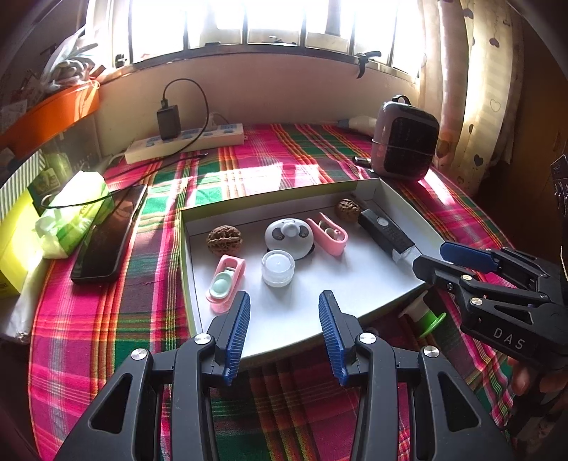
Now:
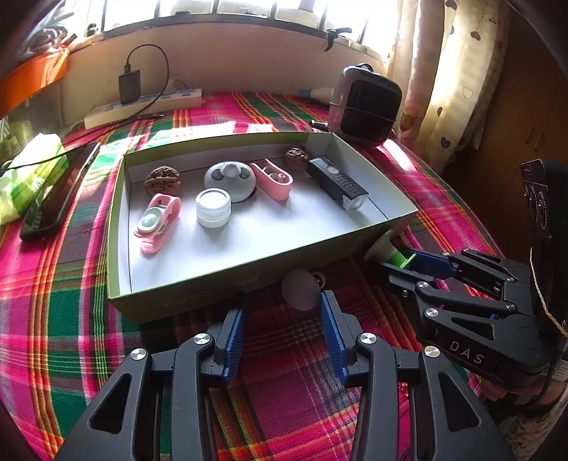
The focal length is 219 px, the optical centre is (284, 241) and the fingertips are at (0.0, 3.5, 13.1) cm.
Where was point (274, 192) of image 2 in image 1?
[331, 249]
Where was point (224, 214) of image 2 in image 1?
[289, 275]
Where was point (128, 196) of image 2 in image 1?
[190, 252]
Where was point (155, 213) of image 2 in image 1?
[225, 278]
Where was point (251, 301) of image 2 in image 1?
[315, 356]
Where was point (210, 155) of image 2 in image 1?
[266, 209]
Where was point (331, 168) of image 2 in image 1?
[380, 220]
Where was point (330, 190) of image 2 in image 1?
[380, 241]
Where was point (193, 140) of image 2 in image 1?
[249, 196]
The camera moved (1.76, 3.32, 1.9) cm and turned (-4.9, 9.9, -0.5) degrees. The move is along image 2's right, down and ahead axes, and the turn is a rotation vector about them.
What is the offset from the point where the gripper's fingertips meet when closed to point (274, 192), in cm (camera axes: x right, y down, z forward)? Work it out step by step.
In image 1: (331, 249)
Lens distortion: small
With the camera's turn undone = (331, 249) rotated by (4.9, -9.9, 0.5) degrees = (292, 230)
Disparity in y = 230 - 192 = 38 px
Pixels from centre = 230 - 241 = -11 px
Depth = (focal length * move down - pixels from centre * move ahead) / disparity = (219 * 3.32 - (-11) * 1.9) / 38 = (727.08 - (-20.9)) / 38 = 747.98 / 38 = 19.7 cm
Right of the camera = (x - centre x) * depth / focal length = (274 - 284) * 19.7 / 219 = -0.9 cm
Down from the camera = (y - centre y) * depth / focal length = (192 - 241) * 19.7 / 219 = -4.4 cm
Offset = (right, down, depth) - fingertips = (-0.9, -4.4, 19.7) - (0.0, 3.5, 13.1) = (-0.9, -7.9, 6.6) cm
Would closing now pinch that exact spot? no
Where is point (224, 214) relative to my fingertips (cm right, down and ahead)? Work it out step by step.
In image 1: (289, 275)
Lens distortion: small
With the camera's turn undone = (289, 275) rotated by (4.9, -9.9, 0.5) degrees = (251, 256)
Disparity in y = 256 - 214 = 42 px
Pixels from centre = 256 - 241 = 15 px
Depth = (focal length * move down - pixels from centre * move ahead) / disparity = (219 * 3.32 - 15 * 1.9) / 42 = (727.08 - 28.5) / 42 = 698.58 / 42 = 16.6 cm
Right of the camera = (x - centre x) * depth / focal length = (224 - 284) * 16.6 / 219 = -4.5 cm
Down from the camera = (y - centre y) * depth / focal length = (214 - 241) * 16.6 / 219 = -2.0 cm
Offset = (right, down, depth) - fingertips = (-4.5, -2.0, 16.6) - (0.0, 3.5, 13.1) = (-4.5, -5.5, 3.5) cm
Would closing now pinch that exact spot? no
